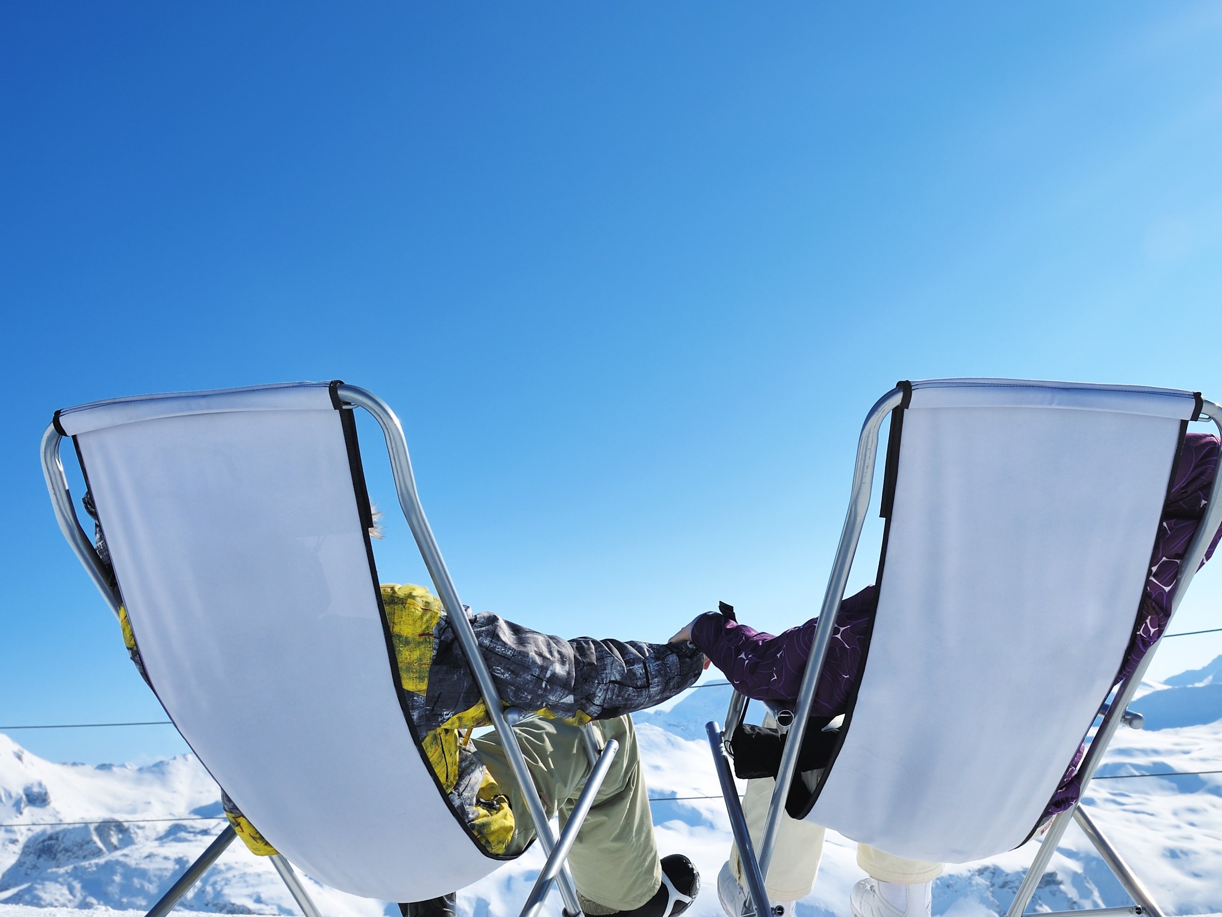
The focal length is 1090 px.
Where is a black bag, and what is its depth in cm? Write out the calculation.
Position in the image: (771, 753)
Endpoints: (729, 749), (830, 765)
Span in the image = √((830 − 729)² + (765 − 749)²) = 102 px
Physical span ≈ 15.6 cm
Depth = focal length × physical span ÷ span in the image = 1090 × 15.6 ÷ 102 = 166.7 cm
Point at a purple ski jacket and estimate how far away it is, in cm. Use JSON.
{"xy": [856, 612], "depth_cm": 160.7}
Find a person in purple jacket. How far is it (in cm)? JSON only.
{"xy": [840, 692], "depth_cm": 157.0}
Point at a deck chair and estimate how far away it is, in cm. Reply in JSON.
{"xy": [286, 668], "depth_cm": 143.5}
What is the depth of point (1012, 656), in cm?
144.9
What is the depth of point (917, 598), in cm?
143.9
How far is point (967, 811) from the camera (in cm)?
157.5
